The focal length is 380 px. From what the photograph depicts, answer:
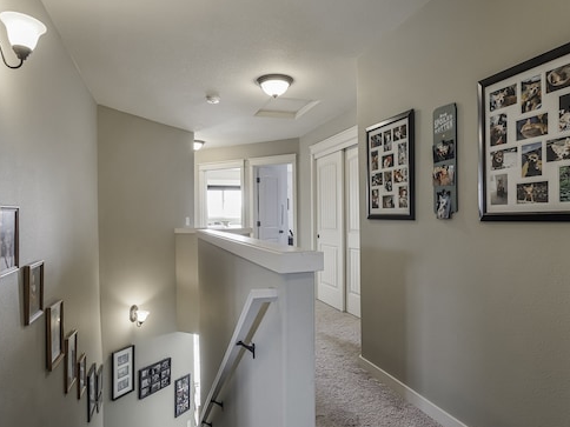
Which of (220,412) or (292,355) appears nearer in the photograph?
(292,355)

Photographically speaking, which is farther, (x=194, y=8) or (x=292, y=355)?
(x=194, y=8)

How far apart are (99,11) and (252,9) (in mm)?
942

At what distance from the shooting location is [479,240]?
1851 mm

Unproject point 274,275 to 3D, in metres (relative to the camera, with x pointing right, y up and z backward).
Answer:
(-0.04, -0.26, -1.57)

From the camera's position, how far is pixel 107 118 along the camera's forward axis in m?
4.44

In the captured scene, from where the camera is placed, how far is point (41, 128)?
85.9 inches

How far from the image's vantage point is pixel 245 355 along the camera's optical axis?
2.06 metres

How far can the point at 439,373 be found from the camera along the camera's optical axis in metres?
2.07

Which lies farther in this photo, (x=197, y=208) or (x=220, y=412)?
(x=197, y=208)

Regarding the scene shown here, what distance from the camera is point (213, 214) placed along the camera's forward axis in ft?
32.0

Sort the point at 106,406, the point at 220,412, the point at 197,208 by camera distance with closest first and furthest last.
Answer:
the point at 220,412
the point at 106,406
the point at 197,208

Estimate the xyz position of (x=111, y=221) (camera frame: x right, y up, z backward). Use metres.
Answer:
(-2.09, -0.10, -4.43)

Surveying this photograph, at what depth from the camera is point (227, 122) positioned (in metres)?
5.20

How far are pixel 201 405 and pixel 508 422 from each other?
256 centimetres

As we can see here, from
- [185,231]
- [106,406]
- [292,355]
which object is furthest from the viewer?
[185,231]

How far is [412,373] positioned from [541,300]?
974mm

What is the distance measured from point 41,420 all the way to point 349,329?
2.62m

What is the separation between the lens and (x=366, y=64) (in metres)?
2.84

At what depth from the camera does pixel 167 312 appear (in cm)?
511

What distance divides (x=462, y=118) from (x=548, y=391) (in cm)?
128

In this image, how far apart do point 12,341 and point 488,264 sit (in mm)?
2264

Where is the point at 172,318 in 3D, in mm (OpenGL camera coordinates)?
(-1586, -1476, -5174)
